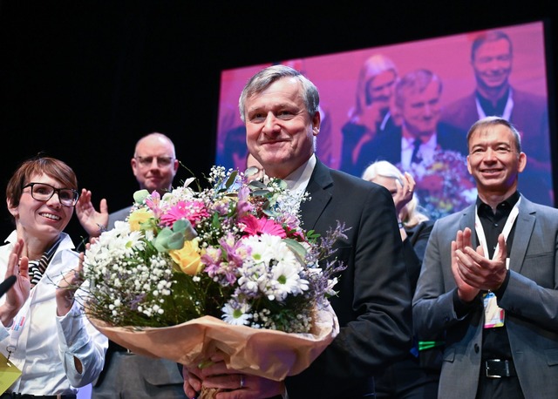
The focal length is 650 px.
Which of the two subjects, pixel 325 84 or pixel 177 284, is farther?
pixel 325 84

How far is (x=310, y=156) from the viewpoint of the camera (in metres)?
2.25

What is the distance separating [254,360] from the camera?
1533 mm

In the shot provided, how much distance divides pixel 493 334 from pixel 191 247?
5.87 feet

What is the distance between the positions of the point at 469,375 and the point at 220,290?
1.69 metres

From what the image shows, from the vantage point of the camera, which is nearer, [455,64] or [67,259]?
[67,259]

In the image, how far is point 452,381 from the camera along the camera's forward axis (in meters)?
2.88

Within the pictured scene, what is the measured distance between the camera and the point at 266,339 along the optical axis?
59.3 inches

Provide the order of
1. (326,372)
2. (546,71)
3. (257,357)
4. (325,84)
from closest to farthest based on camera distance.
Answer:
(257,357) < (326,372) < (546,71) < (325,84)

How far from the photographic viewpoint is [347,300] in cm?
203

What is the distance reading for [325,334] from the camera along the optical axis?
5.22 feet

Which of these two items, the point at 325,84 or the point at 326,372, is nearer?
the point at 326,372

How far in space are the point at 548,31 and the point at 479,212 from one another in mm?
2342

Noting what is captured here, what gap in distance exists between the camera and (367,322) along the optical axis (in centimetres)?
188

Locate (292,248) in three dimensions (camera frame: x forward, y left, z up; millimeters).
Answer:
(1627, -34, -123)

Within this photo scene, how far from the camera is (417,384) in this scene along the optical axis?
3324mm

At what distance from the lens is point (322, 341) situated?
1567 mm

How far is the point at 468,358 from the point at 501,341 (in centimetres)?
16

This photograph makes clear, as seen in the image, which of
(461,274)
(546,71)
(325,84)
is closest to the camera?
(461,274)

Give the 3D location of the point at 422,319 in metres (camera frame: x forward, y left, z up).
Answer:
(3.04, -0.67, -0.56)

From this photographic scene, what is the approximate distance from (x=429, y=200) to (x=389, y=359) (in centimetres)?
334

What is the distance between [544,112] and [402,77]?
3.88ft

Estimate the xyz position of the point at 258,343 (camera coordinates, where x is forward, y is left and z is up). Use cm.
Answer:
(151, 5, -34)
